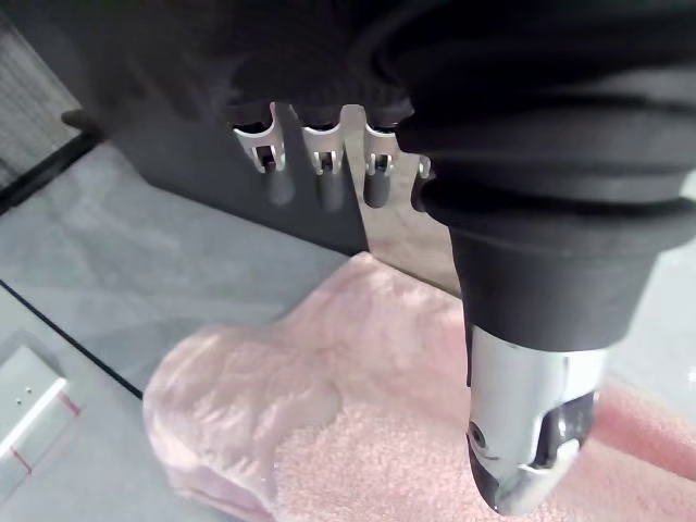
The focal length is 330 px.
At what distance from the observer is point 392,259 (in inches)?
15.79

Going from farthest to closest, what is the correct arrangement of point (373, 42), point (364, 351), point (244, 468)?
point (364, 351) > point (244, 468) > point (373, 42)

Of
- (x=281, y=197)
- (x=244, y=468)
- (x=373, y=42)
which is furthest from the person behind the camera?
(x=244, y=468)

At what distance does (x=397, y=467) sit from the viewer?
20.4cm

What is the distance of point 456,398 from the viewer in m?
0.296

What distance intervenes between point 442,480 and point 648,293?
1.039ft

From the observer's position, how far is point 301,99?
0.277 feet

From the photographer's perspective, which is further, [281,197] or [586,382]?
[281,197]

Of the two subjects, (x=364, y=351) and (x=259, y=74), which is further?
(x=364, y=351)

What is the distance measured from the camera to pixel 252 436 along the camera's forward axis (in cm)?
22.3

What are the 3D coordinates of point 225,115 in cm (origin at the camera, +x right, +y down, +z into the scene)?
(-4.6, -5.4, 11.6)

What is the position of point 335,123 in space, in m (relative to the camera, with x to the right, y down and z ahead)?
(-0.010, -0.064, 0.143)

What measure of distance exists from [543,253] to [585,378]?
0.033 meters

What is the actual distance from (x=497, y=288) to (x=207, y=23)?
8.2 cm

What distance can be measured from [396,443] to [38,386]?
19.24 inches

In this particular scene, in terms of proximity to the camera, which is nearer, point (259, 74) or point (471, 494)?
point (259, 74)

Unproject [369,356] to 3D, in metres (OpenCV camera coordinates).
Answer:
(0.011, 0.087, 0.336)

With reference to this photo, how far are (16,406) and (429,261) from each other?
54.4 centimetres

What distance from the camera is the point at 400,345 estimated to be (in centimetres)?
33.7

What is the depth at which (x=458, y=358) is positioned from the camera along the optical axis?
1.045 feet

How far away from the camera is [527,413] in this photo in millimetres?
77

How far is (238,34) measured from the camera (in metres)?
0.070

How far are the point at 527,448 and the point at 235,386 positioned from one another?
0.707 ft
